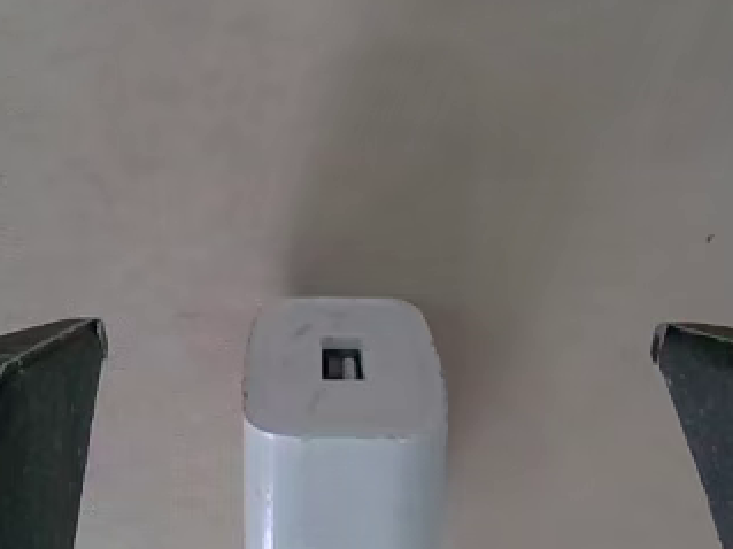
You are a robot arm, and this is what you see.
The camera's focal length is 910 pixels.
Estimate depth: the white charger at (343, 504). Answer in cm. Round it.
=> Roughly 10 centimetres.
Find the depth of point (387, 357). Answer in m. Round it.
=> Somewhere near 0.11 metres.
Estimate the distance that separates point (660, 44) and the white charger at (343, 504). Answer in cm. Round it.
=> Roughly 7 centimetres in a straight line.
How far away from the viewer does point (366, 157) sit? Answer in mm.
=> 121 millimetres or so.
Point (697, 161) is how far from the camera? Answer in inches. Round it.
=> That's 5 inches.
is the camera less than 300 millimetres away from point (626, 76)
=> Yes
